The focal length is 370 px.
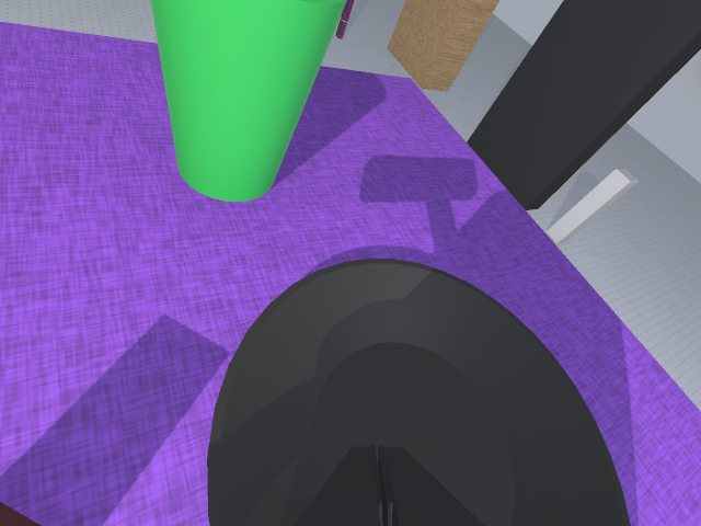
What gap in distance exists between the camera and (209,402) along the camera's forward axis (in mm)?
133

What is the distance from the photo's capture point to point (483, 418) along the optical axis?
0.535ft

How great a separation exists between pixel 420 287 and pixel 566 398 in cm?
8.1

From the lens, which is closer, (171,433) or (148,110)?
(171,433)

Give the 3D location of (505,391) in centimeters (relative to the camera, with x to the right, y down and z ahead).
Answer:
(7.2, 6.0, 17.0)

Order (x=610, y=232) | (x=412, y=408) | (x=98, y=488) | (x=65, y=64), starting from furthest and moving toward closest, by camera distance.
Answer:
(x=610, y=232)
(x=65, y=64)
(x=412, y=408)
(x=98, y=488)

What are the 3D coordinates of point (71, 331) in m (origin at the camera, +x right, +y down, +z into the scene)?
(-0.100, 0.025, 0.131)

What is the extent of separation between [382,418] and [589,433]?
0.090 metres

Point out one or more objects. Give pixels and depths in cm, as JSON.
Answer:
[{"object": "cup", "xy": [239, 84], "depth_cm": 13.8}, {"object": "plate", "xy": [410, 392], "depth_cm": 15.8}]

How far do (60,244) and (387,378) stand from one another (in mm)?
146

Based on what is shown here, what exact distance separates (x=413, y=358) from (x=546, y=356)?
64 mm

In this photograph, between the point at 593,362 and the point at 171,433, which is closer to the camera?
the point at 171,433

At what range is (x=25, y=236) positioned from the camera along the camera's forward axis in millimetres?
146

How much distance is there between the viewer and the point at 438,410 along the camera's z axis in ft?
0.517

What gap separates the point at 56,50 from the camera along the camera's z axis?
0.219 m

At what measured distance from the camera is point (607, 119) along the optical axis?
154.5 cm

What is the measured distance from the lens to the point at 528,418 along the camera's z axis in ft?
0.538

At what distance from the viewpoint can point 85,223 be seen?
0.519 feet
